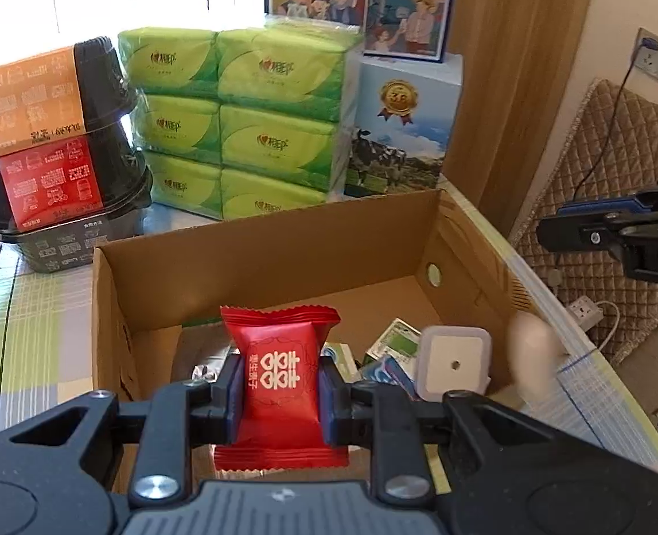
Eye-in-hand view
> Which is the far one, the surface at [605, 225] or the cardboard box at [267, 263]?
The cardboard box at [267, 263]
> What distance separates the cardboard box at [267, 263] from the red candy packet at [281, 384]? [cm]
27.1 cm
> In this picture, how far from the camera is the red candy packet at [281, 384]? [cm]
13.7 cm
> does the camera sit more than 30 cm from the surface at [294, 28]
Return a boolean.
True
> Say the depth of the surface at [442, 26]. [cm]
45.4 cm
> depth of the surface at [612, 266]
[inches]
30.7 in
